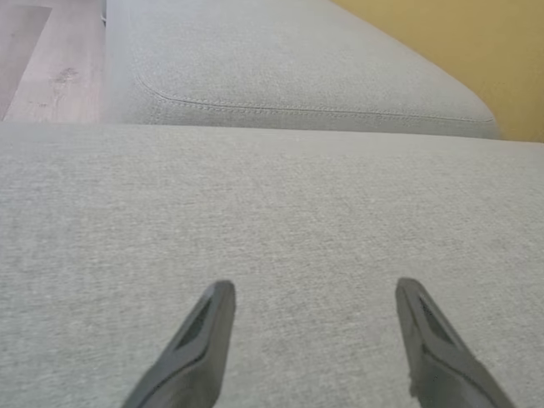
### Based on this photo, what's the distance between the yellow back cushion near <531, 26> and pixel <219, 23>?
484mm

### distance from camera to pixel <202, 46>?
554mm

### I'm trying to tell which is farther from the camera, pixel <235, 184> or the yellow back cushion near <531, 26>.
the yellow back cushion near <531, 26>

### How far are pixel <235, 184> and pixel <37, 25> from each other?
1882mm

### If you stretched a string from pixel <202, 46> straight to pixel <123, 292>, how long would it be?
462mm

